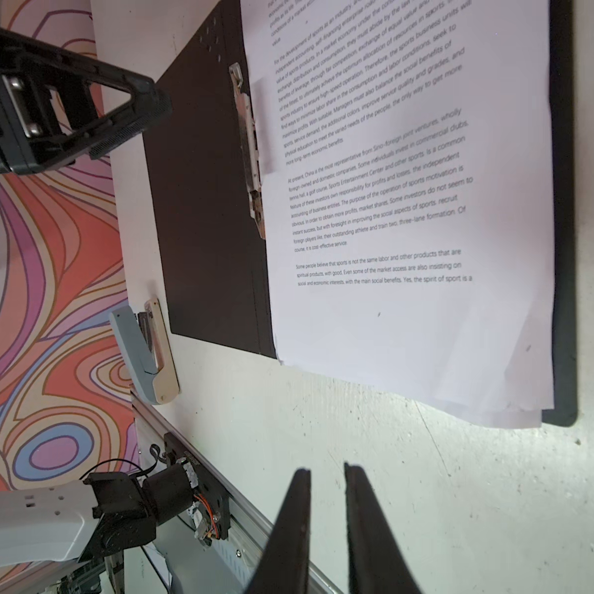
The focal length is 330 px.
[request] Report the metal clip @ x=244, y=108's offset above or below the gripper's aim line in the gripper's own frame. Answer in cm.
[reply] Move the gripper 9.4 centimeters up.
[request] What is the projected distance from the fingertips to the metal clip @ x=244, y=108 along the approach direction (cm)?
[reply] 26.9 centimeters or so.
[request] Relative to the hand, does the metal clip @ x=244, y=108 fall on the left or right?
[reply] Left, as far as I can tell.
